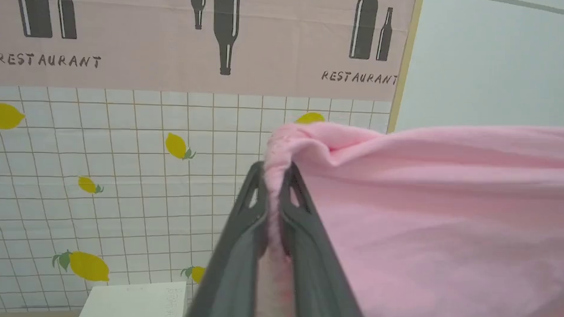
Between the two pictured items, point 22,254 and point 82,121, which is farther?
point 22,254

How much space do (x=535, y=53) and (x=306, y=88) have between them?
80.5cm

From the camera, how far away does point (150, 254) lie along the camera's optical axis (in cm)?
65.3

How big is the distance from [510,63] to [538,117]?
248 millimetres

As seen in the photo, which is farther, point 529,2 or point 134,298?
point 529,2

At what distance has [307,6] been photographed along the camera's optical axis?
53.7 centimetres

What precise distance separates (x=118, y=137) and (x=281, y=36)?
36.9cm

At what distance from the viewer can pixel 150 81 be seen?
51.4cm

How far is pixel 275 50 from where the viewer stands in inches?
21.74

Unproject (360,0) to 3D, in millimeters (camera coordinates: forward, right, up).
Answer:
(557, 151, 307)

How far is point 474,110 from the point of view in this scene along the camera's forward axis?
92.4cm

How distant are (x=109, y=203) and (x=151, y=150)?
15.2 centimetres

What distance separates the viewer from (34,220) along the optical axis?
1.830 ft

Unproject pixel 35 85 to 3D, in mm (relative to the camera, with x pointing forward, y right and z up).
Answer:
(467, -435, 129)

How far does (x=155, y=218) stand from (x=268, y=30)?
0.460 metres

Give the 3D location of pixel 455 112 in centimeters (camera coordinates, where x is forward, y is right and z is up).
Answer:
(91.0, 52.7, 14.1)

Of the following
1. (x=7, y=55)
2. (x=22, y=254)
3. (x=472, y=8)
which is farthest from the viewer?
(x=472, y=8)

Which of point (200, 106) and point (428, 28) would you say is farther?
point (428, 28)

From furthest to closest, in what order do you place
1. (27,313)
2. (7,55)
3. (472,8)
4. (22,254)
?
(472,8)
(27,313)
(22,254)
(7,55)

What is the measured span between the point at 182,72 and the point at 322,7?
29.1 cm

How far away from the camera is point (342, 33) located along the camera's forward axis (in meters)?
0.572

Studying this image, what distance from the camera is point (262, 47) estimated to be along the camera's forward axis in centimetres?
54.3

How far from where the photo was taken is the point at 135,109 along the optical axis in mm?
526
